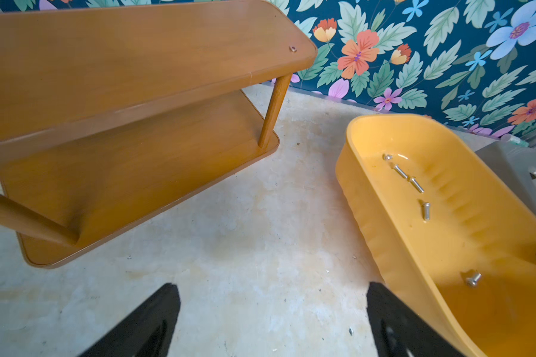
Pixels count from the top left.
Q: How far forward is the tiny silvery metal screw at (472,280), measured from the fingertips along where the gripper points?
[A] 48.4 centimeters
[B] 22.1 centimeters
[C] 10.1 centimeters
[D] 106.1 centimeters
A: [C] 10.1 centimeters
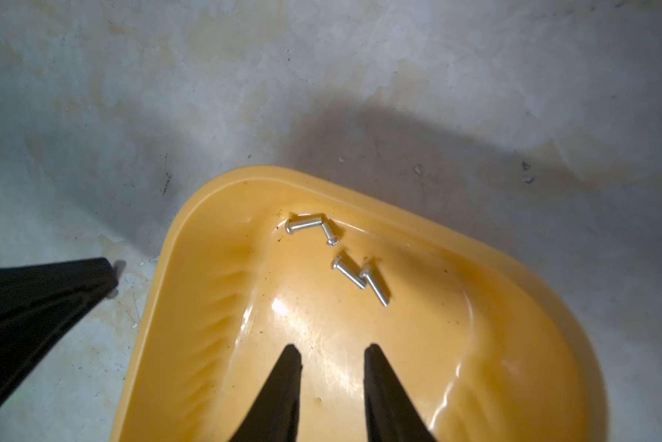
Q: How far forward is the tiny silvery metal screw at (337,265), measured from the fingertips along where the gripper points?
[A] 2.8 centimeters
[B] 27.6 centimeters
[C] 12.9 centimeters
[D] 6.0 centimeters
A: [D] 6.0 centimeters
